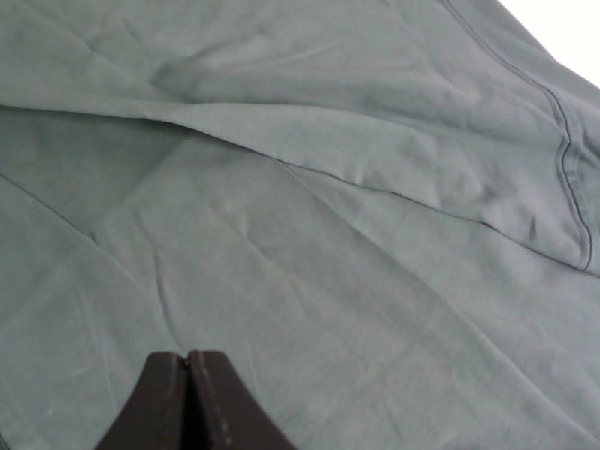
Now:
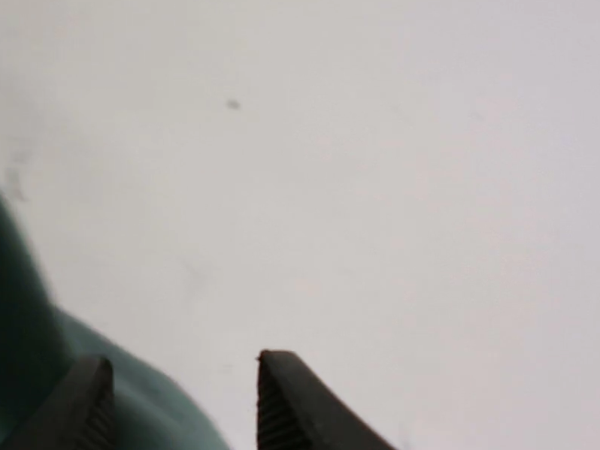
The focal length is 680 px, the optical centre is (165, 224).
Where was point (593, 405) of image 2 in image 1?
out of view
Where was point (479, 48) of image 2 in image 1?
out of view
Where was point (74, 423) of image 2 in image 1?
on the gripper
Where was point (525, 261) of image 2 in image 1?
out of view
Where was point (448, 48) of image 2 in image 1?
out of view
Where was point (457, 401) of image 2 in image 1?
out of view
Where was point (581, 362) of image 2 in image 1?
out of view
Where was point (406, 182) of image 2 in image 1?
out of view
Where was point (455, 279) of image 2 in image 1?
out of view
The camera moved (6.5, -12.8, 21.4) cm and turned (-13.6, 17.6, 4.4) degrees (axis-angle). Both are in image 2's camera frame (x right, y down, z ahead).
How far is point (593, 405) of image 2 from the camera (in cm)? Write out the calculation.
Match in image 1: out of view, so can't triangulate
Depth by eye ≈ 27.1 cm
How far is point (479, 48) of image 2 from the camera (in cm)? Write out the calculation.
Match in image 1: out of view, so can't triangulate
Depth by eye ≈ 27.9 cm
